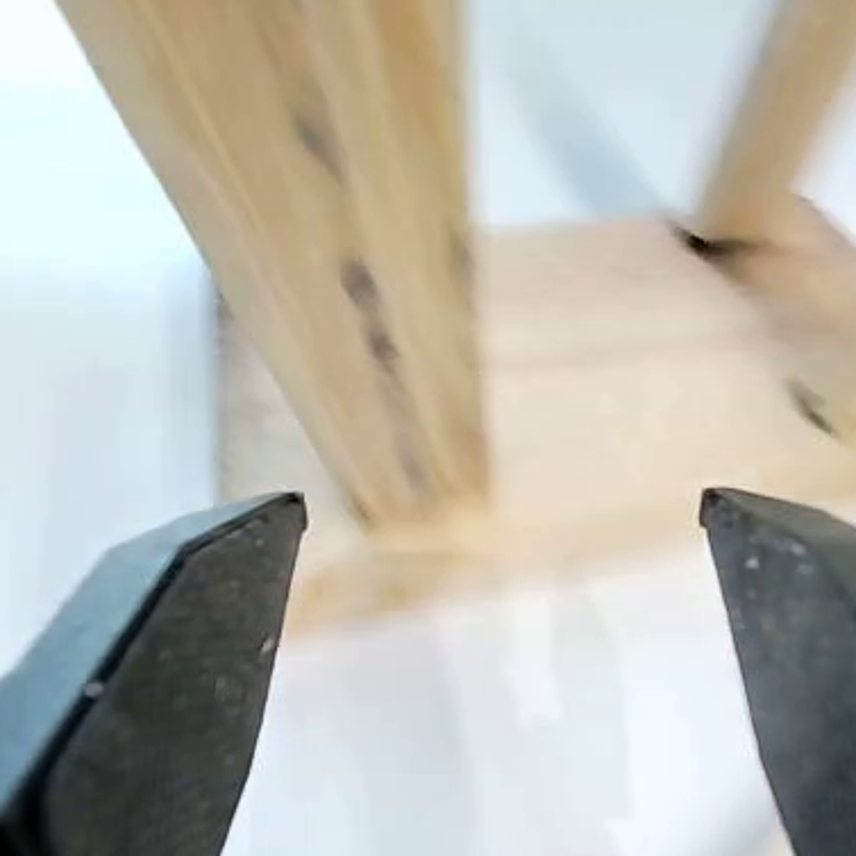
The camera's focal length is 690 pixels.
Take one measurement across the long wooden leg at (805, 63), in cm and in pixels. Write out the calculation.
Actual size ≈ 2.7 cm
Edges: (764, 48), (847, 79)
Size in pixels = sqrt((847 - 764)^2 + (79 - 48)^2) = 89 px
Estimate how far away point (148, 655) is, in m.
0.063
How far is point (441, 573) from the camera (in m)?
0.178
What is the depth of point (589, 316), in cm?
22.8
